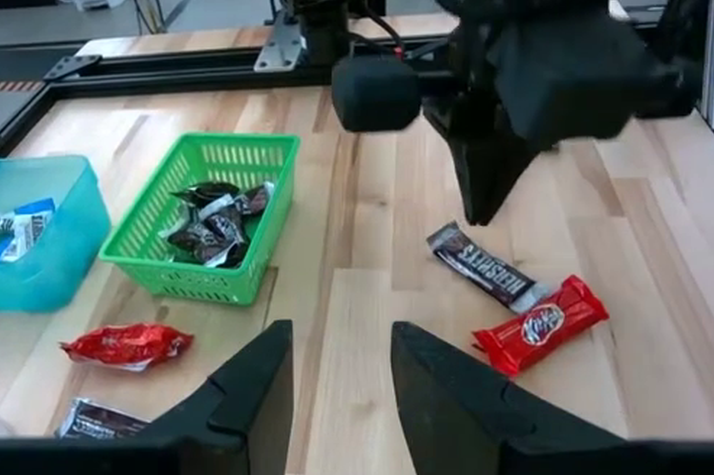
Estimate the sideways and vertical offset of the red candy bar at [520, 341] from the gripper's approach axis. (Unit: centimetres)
Right: 12.6cm, down: 9.2cm.
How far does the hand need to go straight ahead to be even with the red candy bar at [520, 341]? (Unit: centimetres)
16.0cm.
